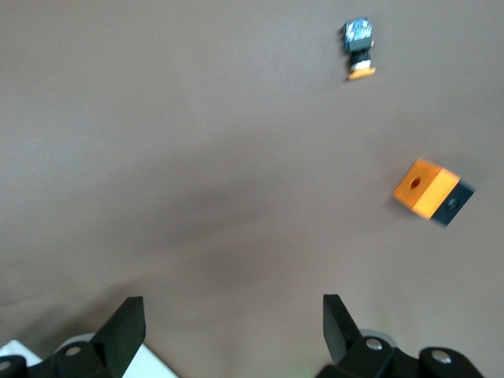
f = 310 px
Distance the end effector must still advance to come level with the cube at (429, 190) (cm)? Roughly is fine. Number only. 29
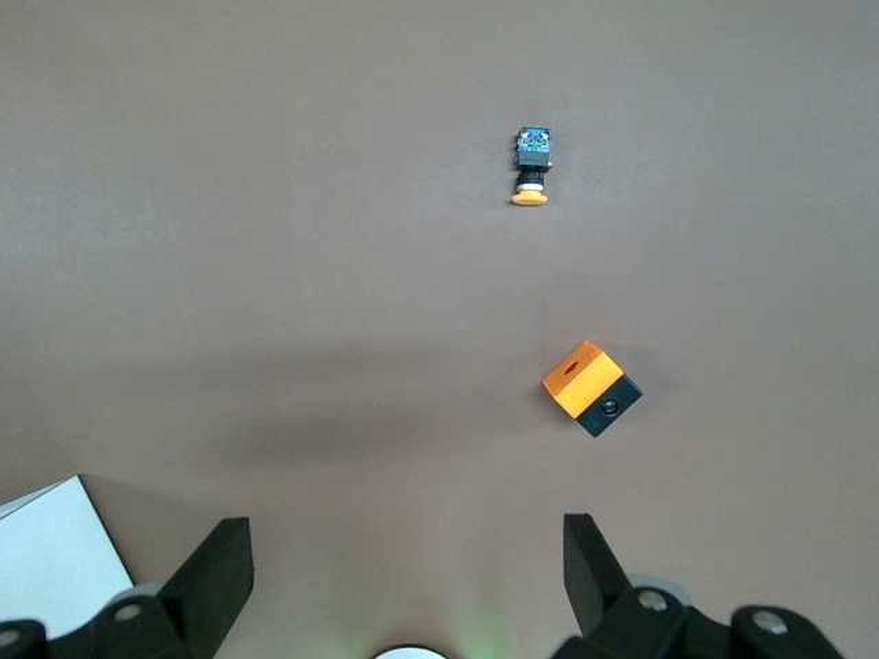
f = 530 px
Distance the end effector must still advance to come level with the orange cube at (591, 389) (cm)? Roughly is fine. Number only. 39
